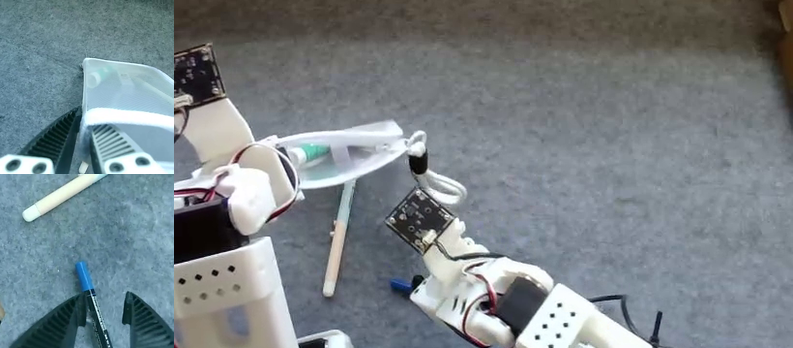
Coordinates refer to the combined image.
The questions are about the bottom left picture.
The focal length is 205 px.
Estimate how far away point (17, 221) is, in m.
0.194
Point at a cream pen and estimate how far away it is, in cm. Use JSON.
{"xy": [82, 182], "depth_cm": 18.9}
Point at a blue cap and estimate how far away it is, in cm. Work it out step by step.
Location: (84, 276)
Endpoints: (80, 262), (88, 290)
Apparent span = sqrt((88 - 80)^2 + (290 - 262)^2) = 29 px
Real span: about 2.5 cm
Depth = focal length * real span / apparent span = 205 * 2.5 / 29 = 17.7 cm
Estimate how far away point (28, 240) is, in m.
0.190
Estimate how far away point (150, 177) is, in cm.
19.8
